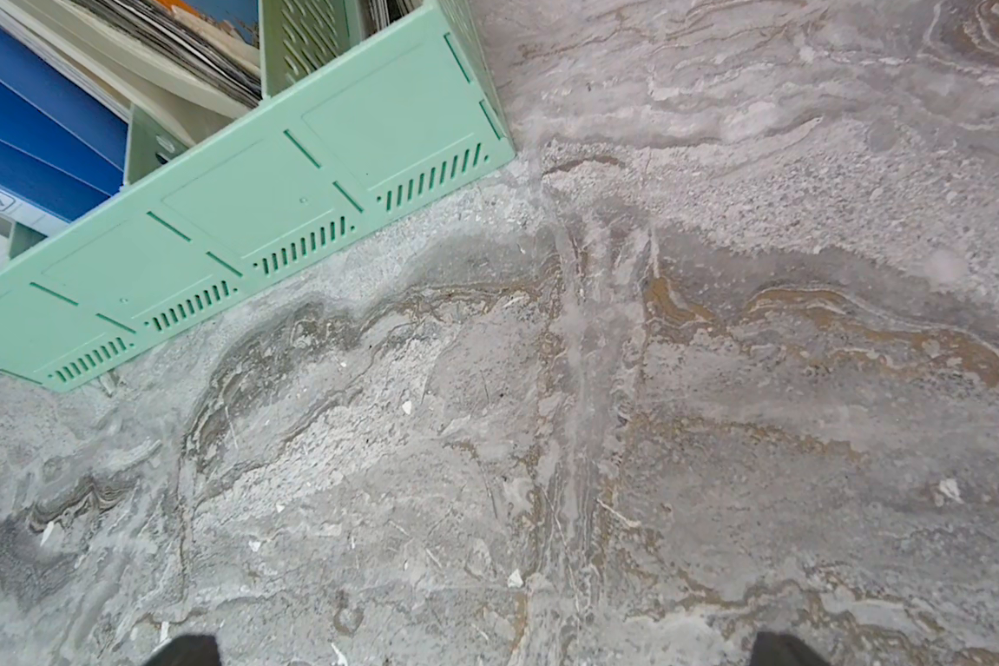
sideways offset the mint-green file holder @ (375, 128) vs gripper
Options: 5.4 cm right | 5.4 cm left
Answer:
5.4 cm left
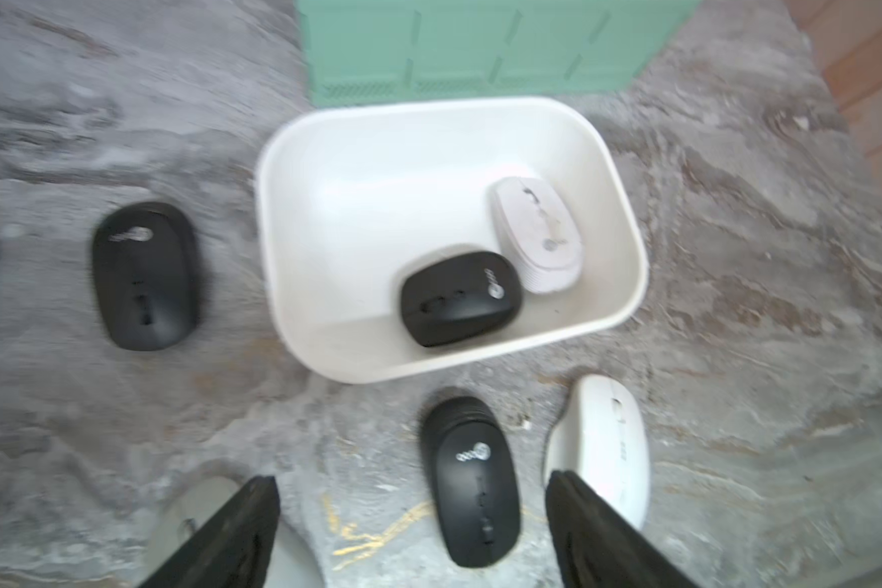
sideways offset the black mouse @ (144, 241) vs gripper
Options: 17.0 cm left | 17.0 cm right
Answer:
17.0 cm left
